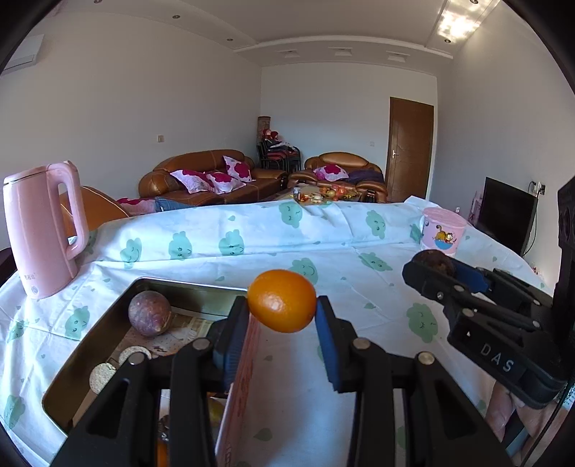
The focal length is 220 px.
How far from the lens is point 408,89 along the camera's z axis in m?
3.044

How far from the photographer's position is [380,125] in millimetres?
3506

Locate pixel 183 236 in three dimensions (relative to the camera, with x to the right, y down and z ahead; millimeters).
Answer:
(-180, 3, 355)

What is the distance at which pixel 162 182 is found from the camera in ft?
6.598

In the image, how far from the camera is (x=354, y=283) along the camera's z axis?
0.984 feet

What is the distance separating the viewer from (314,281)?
30.7 centimetres

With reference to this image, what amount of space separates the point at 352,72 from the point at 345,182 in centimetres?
237.3

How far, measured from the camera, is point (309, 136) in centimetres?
399.4

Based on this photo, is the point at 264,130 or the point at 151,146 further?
the point at 264,130

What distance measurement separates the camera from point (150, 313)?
175 millimetres

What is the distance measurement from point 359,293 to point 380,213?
23.1cm

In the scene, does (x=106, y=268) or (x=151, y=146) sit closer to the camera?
(x=106, y=268)

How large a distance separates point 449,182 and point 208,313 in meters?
3.816

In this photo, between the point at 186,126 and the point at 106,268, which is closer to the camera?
the point at 106,268

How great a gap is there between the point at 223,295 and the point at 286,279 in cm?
12.6

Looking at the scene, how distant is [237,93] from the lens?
3335 millimetres

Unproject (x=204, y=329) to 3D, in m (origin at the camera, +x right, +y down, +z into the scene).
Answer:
(-0.089, 0.103, 0.210)
